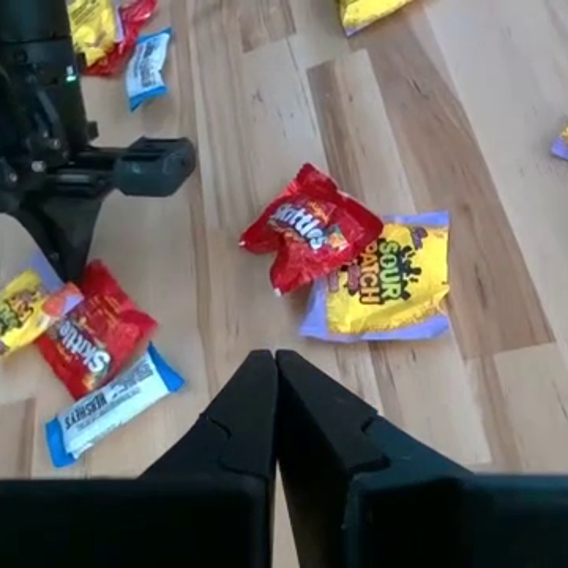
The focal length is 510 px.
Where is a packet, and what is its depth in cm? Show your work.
Pixel: (376, 300)
Edges: (328, 276), (447, 276)
Span in pixels = 447 − 328 = 119 px
True span ≈ 6.2 cm
Depth = focal length × true span ÷ span in pixels = 510 × 6.2 ÷ 119 = 26.6 cm
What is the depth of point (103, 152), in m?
0.297
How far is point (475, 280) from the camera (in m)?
0.272
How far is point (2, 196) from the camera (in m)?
0.257
